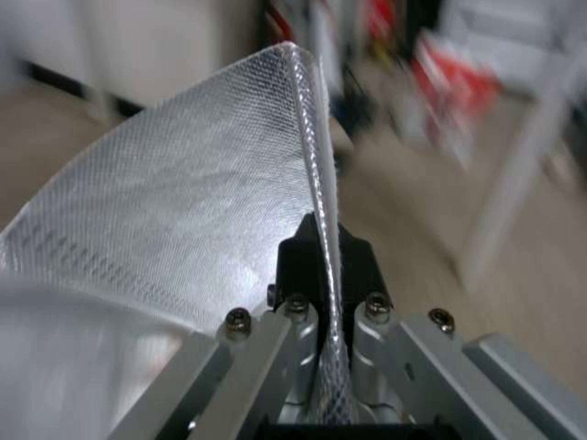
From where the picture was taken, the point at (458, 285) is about 77.5 centimetres away.
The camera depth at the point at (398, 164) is 122.7 centimetres.
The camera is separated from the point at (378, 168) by 117.0 centimetres.
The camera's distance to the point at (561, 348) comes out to 66.6 centimetres.
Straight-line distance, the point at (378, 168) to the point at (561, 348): 68.3 centimetres.
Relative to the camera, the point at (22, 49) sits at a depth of 114.3 centimetres.
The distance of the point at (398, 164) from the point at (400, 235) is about 41.4 centimetres.
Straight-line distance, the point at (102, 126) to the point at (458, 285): 121.6 centimetres.
